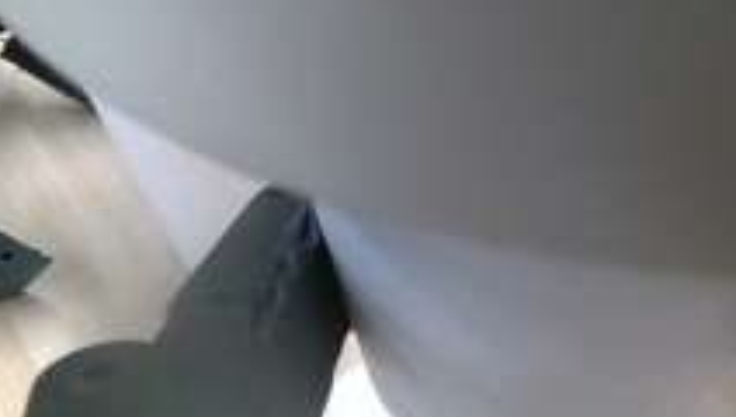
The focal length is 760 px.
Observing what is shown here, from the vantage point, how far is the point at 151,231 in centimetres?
25.9

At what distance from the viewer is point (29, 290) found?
0.244 metres

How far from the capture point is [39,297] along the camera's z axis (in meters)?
0.242

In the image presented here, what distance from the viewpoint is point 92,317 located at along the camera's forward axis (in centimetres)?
23.7

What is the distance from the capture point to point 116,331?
233mm

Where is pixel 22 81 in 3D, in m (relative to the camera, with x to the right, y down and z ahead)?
(-0.131, -0.049, 0.310)

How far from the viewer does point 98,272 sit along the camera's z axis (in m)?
0.248

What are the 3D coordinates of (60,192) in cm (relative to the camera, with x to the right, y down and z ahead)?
(-10.2, -0.6, 27.1)

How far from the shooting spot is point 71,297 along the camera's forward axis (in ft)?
0.794

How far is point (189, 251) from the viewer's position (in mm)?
247

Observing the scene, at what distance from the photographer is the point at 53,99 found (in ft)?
0.995
